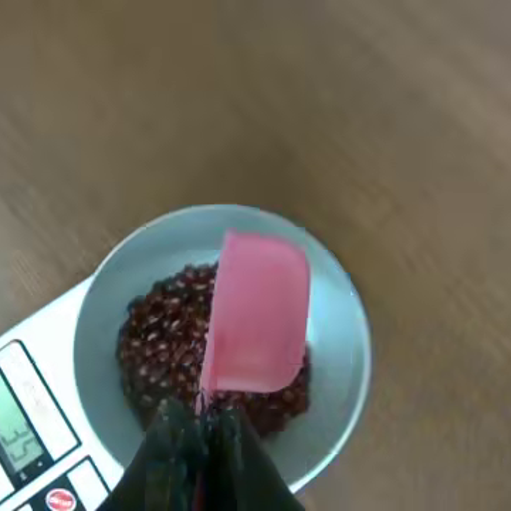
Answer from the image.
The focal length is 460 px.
(1) how far should the hand go to the side and up or down to be in front of the scale @ <36, 463>
Use inches. Round it.
Solution: 4 to the left; 5 down
(2) In gripper-forward terms, how far away is the bowl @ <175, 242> from the tips? Use inches. Round it. Number only.
Solution: 5
(3) Along the gripper's axis, how far is the scale @ <36, 463> ahead of the jaws? Use inches. Round it. Number only.
Solution: 4
(4) Along the viewing direction, how far away is the pink scoop? Use inches. Round it. Number only.
Solution: 4
(5) Does aligning the hand with the bowl involve moving right? Reply YES or NO.
Solution: NO.
